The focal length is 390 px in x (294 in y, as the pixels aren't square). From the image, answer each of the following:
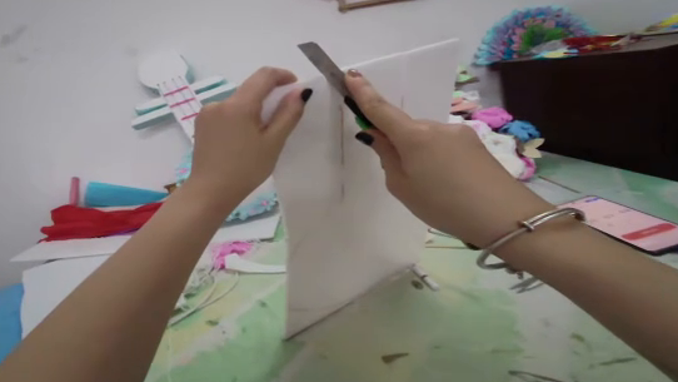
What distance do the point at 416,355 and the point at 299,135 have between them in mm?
340

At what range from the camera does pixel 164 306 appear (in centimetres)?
21.6

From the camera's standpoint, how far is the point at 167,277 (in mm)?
210

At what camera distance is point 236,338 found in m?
0.51

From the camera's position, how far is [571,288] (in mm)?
216

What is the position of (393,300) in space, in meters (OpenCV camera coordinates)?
(0.061, 0.180, 0.547)

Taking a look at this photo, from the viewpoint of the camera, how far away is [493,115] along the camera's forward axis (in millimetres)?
949

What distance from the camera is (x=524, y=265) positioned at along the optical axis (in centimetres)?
21.8

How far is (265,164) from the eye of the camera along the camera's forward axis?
25.2 centimetres

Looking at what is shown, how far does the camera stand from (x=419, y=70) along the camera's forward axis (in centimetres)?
35.1

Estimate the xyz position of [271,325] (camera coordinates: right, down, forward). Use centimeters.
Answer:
(-9.3, 22.7, 52.9)

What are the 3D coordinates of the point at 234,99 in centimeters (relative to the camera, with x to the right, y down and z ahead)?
(-6.6, -7.6, 23.3)

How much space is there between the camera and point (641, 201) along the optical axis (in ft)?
2.33
